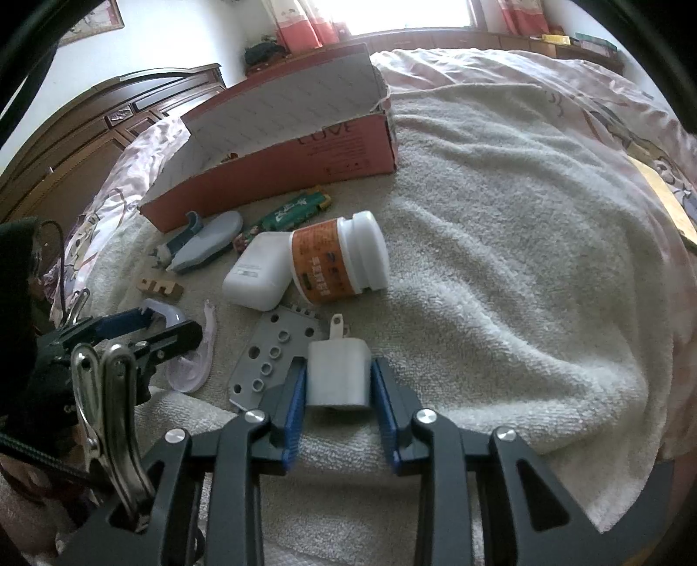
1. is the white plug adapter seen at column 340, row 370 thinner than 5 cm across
yep
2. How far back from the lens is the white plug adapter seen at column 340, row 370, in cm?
10.2 cm
